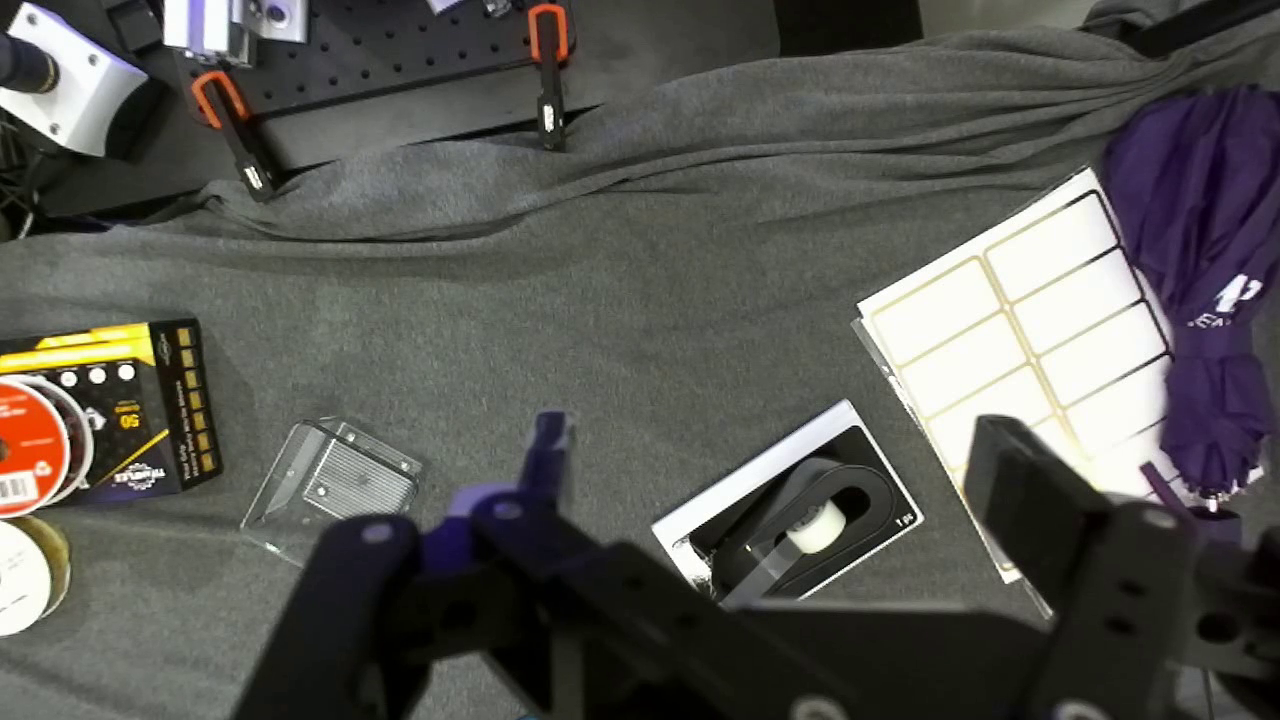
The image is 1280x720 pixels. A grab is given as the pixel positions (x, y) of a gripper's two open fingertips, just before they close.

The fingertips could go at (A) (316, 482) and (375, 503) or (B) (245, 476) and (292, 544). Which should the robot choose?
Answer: B

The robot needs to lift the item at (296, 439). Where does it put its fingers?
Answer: [[268, 447], [300, 506]]

